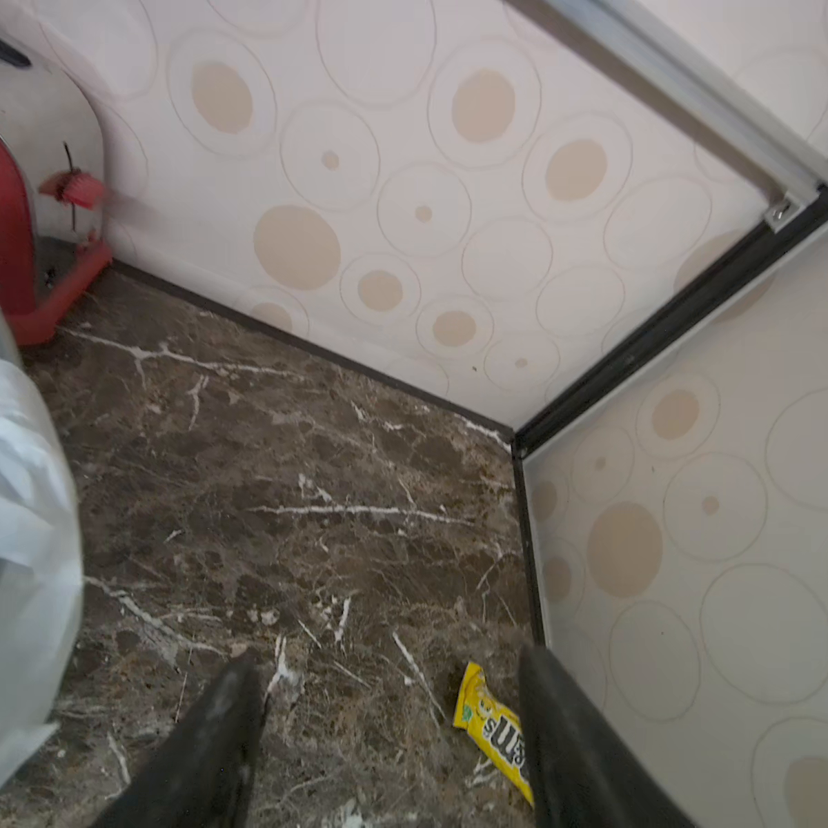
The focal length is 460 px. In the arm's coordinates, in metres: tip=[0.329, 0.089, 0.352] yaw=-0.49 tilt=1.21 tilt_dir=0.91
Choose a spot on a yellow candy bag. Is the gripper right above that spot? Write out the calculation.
Yellow candy bag: at (486, 720)
Where the gripper would land: (189, 789)
Gap right in the picture ≈ 0.246 m
Gap up in the picture ≈ 0.057 m
Picture right, in the arm's axes = (cos(yaw), sin(yaw)) = (cos(-0.49), sin(-0.49)) = (0.882, -0.471)
Picture up, in the arm's axes = (-sin(yaw), cos(yaw)) = (0.471, 0.882)
Move = gap right × picture right + gap up × picture up = 0.246 × (0.882, -0.471) + 0.057 × (0.471, 0.882) = (0.244, -0.066) m
New position = tip + move = (0.329, 0.089) + (0.244, -0.066) = (0.573, 0.023) m
Length of the move = √(0.244² + (-0.066)²) = 0.253 m
Lined up (within 0.02 m)? 0.253 ≥ 0.02, so no
